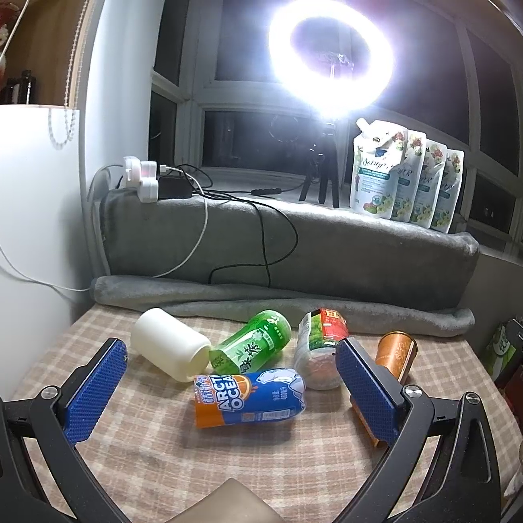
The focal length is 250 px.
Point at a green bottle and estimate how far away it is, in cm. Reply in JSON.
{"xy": [264, 336], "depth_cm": 32.0}
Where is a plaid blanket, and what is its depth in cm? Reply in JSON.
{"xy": [146, 453], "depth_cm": 20.0}
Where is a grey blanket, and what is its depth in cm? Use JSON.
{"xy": [136, 293], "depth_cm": 42.2}
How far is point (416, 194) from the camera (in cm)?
44.3
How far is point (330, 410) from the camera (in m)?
0.27
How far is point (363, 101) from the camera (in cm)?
36.1
